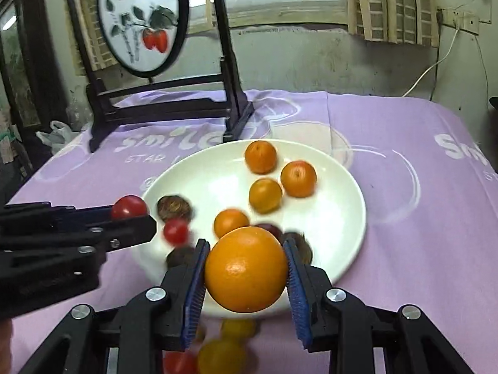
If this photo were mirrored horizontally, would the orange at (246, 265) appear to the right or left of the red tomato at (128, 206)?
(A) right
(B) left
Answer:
(B) left
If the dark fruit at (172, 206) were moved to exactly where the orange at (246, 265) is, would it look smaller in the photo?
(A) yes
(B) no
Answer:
(B) no
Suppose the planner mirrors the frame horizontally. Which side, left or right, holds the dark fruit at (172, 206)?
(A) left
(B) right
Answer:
(B) right
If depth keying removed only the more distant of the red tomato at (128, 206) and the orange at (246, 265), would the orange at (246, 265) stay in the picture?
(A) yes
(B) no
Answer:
(A) yes
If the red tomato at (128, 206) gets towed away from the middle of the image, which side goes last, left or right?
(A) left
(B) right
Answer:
(B) right
